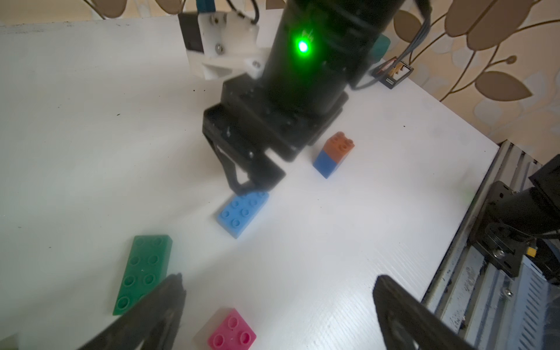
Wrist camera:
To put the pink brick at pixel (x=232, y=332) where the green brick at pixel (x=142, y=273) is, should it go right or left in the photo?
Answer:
left
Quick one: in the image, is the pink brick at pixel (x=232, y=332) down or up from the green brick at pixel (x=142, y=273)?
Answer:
down
